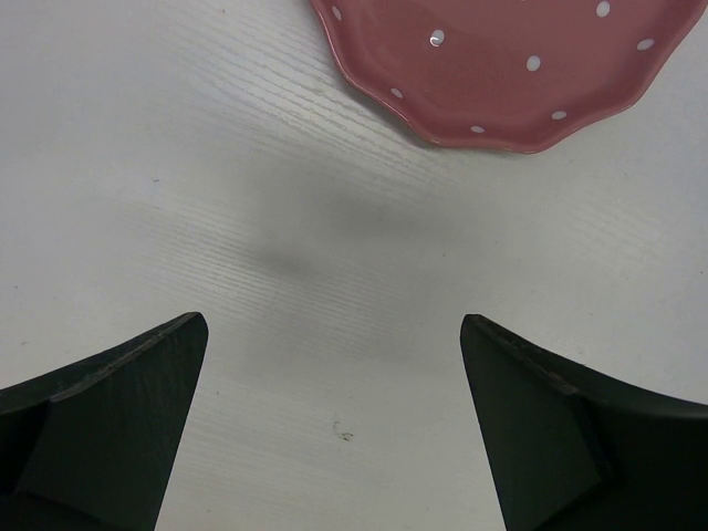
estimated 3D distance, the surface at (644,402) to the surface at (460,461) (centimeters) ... 23.7
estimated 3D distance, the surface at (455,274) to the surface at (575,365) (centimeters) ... 15.4
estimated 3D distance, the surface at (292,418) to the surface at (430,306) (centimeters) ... 10.9
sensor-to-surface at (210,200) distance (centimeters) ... 22.8
